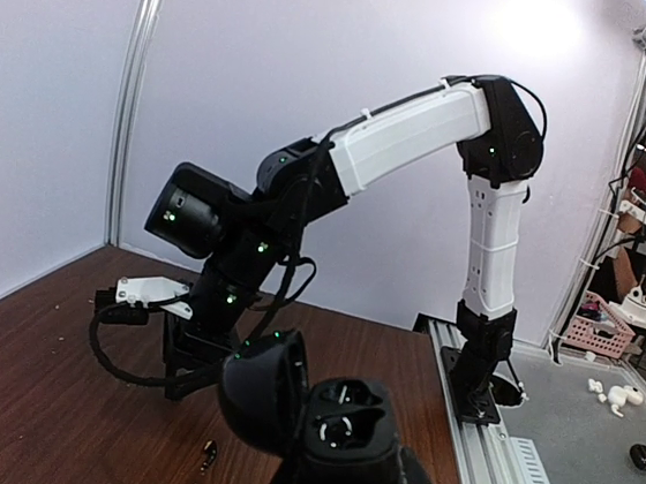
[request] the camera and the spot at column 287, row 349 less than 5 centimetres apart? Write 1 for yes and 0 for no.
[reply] 0
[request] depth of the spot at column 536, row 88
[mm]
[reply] about 621 millimetres
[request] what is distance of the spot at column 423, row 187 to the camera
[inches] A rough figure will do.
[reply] about 28 inches
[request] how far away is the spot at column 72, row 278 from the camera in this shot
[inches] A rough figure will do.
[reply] about 23 inches
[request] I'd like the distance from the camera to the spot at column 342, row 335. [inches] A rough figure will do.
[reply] about 25 inches
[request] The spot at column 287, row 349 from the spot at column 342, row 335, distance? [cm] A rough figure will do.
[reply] about 57 centimetres
